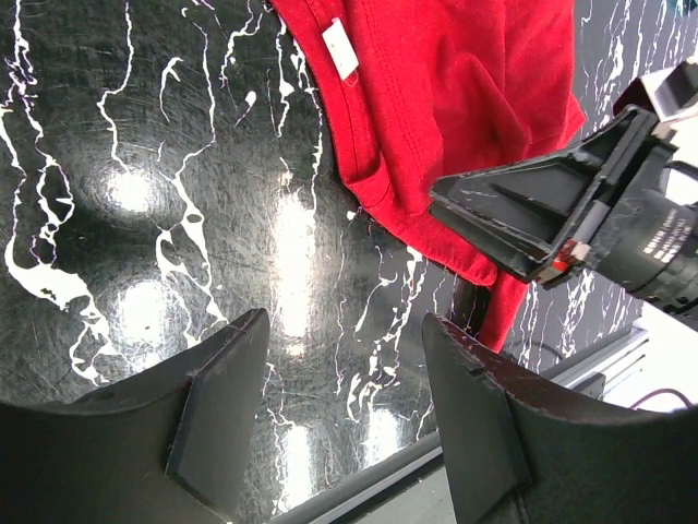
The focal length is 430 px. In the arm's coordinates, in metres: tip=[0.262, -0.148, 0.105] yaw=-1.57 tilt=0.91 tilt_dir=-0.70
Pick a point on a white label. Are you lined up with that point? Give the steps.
White label: at (335, 37)
Where the gripper would land if lowered vertically: (228, 270)
Gap right in the image ≈ 0.059 m
Gap up in the image ≈ 0.120 m
Image right, in the arm's axes = (cos(yaw), sin(yaw)) = (cos(-1.57), sin(-1.57)) = (0.001, -1.000)
Image up, in the arm's axes = (-sin(yaw), cos(yaw)) = (1.000, 0.001)
Move = gap right × image right + gap up × image up = 0.059 × (0.001, -1.000) + 0.120 × (1.000, 0.001) = (0.120, -0.059) m
Goal = tip + move = (0.262, -0.148) + (0.120, -0.059) = (0.382, -0.207) m
Length of the move = √(0.120² + (-0.059)²) = 0.134 m
Lined up (within 0.02 m)? 0.134 ≥ 0.02, so no
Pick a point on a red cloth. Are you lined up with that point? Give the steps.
Red cloth: at (459, 87)
Where the gripper would land if lowered vertically: (228, 270)
Gap right in the image ≈ 0.165 m
Gap up in the image ≈ 0.108 m
Image right, in the arm's axes = (cos(yaw), sin(yaw)) = (cos(-1.57), sin(-1.57)) = (0.001, -1.000)
Image up, in the arm's axes = (-sin(yaw), cos(yaw)) = (1.000, 0.001)
Move = gap right × image right + gap up × image up = 0.165 × (0.001, -1.000) + 0.108 × (1.000, 0.001) = (0.108, -0.165) m
Goal = tip + move = (0.262, -0.148) + (0.108, -0.165) = (0.370, -0.313) m
Length of the move = √(0.108² + (-0.165)²) = 0.197 m
Lined up (within 0.02 m)? 0.197 ≥ 0.02, so no
